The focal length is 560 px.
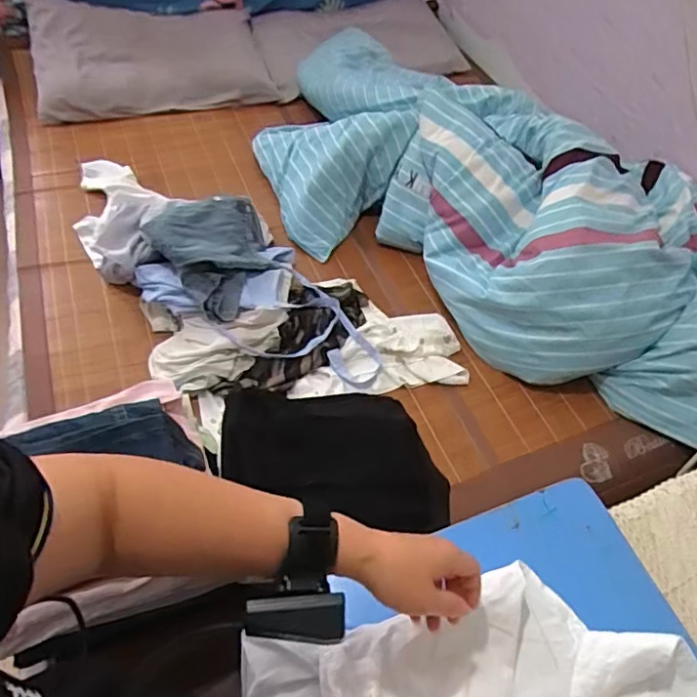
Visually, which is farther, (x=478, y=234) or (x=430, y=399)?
(x=478, y=234)

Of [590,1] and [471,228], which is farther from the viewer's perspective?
[590,1]

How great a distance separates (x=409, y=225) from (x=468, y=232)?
18.8cm

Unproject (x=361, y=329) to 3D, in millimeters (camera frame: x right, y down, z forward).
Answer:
(32, -41, 1227)

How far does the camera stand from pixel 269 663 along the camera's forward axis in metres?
0.521

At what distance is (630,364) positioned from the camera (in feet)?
3.526

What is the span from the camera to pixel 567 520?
1.973ft

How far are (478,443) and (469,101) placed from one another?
90.0 cm

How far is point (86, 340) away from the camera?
1.232m

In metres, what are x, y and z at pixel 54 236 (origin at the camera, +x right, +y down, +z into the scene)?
(-0.707, -0.271, 1.439)

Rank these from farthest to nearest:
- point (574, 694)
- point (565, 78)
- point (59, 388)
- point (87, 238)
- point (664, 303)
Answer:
point (565, 78) → point (87, 238) → point (59, 388) → point (664, 303) → point (574, 694)

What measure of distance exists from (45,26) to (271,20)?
0.755m

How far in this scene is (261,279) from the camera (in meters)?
1.273

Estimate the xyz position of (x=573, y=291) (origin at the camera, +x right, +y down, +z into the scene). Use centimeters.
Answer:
(42.6, -10.8, 102.3)

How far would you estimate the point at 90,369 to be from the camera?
1.187m

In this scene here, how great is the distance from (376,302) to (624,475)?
65.5cm

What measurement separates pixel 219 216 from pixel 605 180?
0.841m

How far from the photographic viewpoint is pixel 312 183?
56.84 inches

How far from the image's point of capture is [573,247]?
40.46 inches

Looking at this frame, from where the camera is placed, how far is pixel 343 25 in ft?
7.048

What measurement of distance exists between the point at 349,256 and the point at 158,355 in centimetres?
53.6

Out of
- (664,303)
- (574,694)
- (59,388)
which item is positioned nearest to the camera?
(574,694)

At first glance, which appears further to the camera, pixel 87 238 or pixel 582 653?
pixel 87 238
